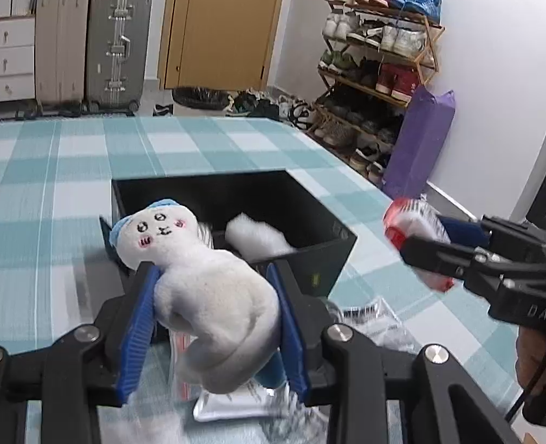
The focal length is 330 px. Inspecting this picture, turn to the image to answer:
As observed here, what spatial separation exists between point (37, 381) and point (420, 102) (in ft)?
5.040

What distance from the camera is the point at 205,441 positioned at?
0.570 feet

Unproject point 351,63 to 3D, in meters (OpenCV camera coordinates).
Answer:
(0.469, -0.860, 1.671)

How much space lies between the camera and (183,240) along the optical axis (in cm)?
12.6

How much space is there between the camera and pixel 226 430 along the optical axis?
184 mm

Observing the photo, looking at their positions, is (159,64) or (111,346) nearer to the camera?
(111,346)

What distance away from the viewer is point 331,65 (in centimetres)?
169.8

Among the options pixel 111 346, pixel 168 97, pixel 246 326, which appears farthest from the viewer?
pixel 168 97

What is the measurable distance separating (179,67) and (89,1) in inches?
38.21

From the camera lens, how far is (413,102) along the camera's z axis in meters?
1.328

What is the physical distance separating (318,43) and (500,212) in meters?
1.662

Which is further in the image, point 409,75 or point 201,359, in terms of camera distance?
point 409,75

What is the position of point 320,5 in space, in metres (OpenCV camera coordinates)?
(0.403, -1.514, 2.006)

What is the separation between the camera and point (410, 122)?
1.365 metres

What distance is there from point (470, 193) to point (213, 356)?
1.646 m

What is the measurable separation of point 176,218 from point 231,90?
2658mm

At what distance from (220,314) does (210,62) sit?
2577mm

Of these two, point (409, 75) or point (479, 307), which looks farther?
point (409, 75)

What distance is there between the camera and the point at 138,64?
1611 millimetres

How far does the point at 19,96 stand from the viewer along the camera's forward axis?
53.19 inches

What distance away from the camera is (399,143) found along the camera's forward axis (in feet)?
4.696

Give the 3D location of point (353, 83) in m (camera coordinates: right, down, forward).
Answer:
(0.453, -0.717, 1.637)

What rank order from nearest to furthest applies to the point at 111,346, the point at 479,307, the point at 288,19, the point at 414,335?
the point at 111,346 → the point at 414,335 → the point at 479,307 → the point at 288,19
